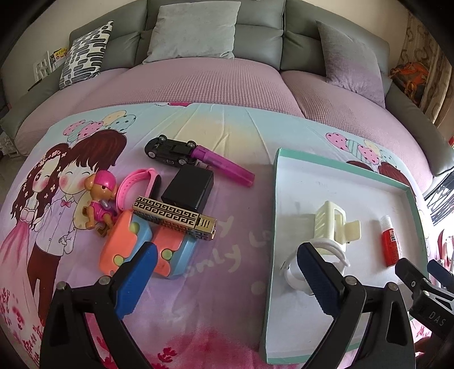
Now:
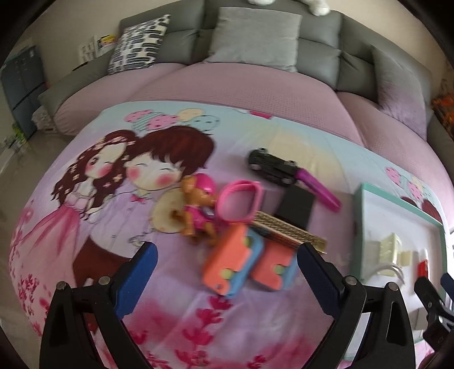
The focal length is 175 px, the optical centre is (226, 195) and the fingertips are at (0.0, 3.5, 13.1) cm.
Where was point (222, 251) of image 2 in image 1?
[111, 239]
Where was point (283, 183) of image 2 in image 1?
[180, 165]
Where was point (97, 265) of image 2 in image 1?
[41, 266]
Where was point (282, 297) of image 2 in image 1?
[181, 286]
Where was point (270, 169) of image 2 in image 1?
[167, 153]
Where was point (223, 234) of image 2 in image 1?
[116, 223]
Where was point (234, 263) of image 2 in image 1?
[122, 249]
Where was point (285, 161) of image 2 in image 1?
[183, 143]
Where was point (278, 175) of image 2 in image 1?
[173, 158]
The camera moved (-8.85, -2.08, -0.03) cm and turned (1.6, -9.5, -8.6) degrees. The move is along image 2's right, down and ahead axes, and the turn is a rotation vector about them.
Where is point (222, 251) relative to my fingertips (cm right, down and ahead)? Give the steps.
Match in image 1: (111, 239)
Lens distortion: too large to triangulate
Depth by eye: about 15.2 cm
Right of the camera = (x - centre x) * depth / focal length = (222 - 226) * 15.2 / 175 = -0.3 cm
Down from the camera = (y - centre y) * depth / focal length = (251 - 195) * 15.2 / 175 = 4.9 cm
From the fingertips = (right, down, depth) - fingertips = (-0.3, 4.9, 15.2) - (0.0, 3.5, 13.1) = (-0.3, 1.4, 2.1) cm
Is that point where the fingertips would close? no
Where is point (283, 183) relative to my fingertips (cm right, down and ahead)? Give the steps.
Match in image 1: (180, 165)
Lens distortion: small
With the camera's turn undone = (180, 165) rotated by (-1.6, 9.5, 8.6) degrees = (214, 167)
Disparity in x = 214 - 283 = -69 px
Pixels from centre = 214 - 226 = -12 px
Depth = (focal length * move right - pixels from centre * move ahead) / disparity = (175 * (-8.85) - (-12) * (-0.03)) / (-69) = (-1548.75 - 0.36) / (-69) = -1549.11 / (-69) = 22.5 cm
Right of the camera: about 7.6 cm
Down from the camera: about -1.7 cm
From the fingertips = (right, down, depth) - fingertips = (7.6, -1.7, 22.5) - (0.0, 3.5, 13.1) = (7.6, -5.2, 9.4) cm
Is that point where the fingertips would close? no
